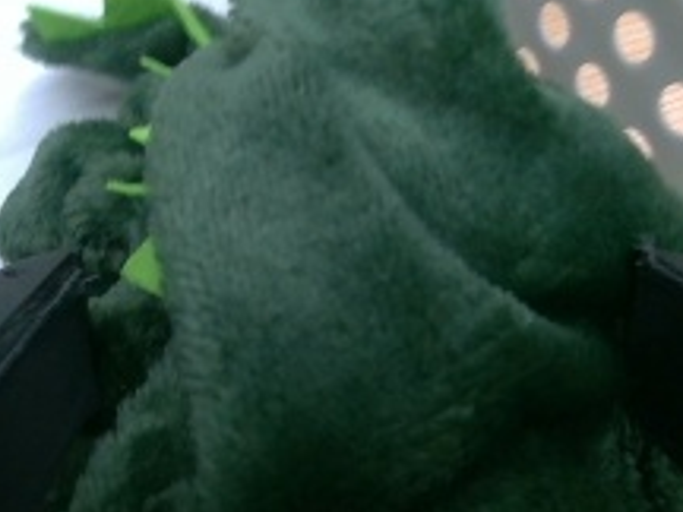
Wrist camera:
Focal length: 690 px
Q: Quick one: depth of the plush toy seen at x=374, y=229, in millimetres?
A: 77 millimetres
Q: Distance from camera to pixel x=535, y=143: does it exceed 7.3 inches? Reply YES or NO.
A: NO
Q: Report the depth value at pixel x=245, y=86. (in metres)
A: 0.084 metres
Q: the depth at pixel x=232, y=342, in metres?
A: 0.069 metres
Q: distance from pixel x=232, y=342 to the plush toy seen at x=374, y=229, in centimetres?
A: 2.0 centimetres
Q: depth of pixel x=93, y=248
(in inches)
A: 4.0 inches
